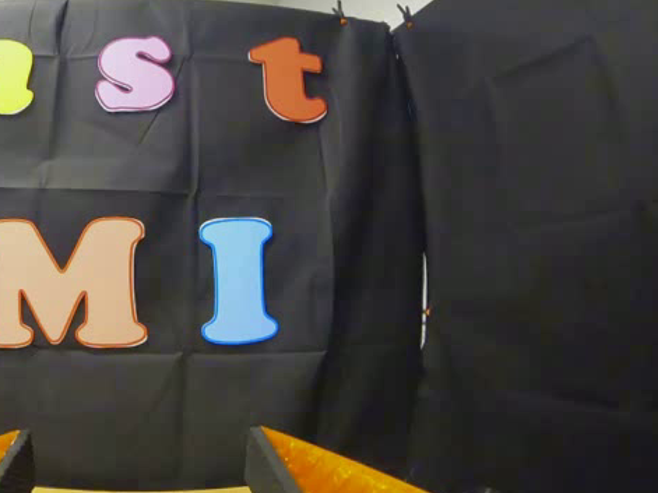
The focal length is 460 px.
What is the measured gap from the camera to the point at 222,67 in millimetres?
1232

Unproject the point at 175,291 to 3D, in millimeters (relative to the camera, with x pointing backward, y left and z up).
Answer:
(-1022, 363, -124)

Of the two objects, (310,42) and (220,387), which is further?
(310,42)

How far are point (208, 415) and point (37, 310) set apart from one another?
0.51 meters

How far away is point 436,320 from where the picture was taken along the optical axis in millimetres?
1428

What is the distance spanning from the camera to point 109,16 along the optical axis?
111.5cm

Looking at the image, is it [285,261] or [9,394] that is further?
[285,261]

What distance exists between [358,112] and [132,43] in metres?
0.74

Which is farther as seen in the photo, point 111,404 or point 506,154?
point 506,154

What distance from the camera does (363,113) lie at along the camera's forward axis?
4.659 feet

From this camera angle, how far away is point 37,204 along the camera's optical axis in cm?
89.5

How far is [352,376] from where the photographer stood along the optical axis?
4.111ft

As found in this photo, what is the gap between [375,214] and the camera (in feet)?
4.56

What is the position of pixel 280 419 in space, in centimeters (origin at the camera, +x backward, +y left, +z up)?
(-109.4, 9.3, -50.6)

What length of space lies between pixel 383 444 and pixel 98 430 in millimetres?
881

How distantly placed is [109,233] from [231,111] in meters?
0.54

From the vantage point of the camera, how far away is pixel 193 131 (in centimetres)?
112.9

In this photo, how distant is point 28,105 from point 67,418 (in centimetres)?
94.9

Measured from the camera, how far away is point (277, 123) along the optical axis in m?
1.29

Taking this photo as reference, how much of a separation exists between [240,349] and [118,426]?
0.37 meters

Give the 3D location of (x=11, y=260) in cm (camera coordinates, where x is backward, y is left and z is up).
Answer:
(-84.0, 71.8, -4.3)
